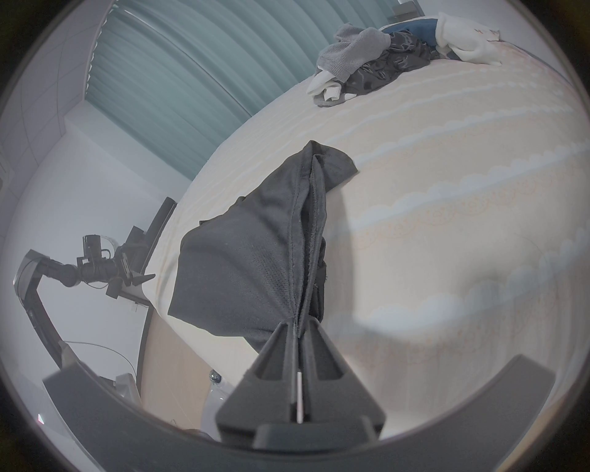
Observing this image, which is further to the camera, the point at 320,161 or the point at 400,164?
the point at 320,161

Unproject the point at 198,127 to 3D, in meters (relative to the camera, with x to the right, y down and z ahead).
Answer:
(-1.165, -1.304, 1.501)

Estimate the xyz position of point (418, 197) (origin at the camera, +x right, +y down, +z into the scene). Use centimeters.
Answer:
(9.4, -3.0, 10.1)

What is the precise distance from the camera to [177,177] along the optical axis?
6.984 ft

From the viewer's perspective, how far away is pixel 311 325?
0.08m

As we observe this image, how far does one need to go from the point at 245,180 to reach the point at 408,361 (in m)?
0.37

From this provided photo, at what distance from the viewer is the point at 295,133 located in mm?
301

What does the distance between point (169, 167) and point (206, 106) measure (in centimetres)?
131.6

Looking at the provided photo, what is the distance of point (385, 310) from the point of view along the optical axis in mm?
84

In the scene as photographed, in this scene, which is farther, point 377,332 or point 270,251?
point 270,251

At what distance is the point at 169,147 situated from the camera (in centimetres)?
172.2

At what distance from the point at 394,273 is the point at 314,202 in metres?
0.09

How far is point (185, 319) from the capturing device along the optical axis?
19.5 cm

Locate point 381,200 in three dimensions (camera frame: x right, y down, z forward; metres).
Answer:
(0.071, -0.030, 0.119)

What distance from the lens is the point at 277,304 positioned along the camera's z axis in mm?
116

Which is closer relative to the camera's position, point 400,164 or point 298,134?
point 400,164

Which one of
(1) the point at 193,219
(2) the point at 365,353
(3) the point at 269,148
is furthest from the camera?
(1) the point at 193,219

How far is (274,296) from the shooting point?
0.12 m

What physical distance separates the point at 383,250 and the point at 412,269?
0.076ft

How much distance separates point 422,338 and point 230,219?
0.748ft

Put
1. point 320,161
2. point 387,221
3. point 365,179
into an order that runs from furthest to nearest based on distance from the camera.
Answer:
1. point 320,161
2. point 365,179
3. point 387,221

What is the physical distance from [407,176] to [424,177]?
0.01m

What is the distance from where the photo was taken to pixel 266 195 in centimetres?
18.6
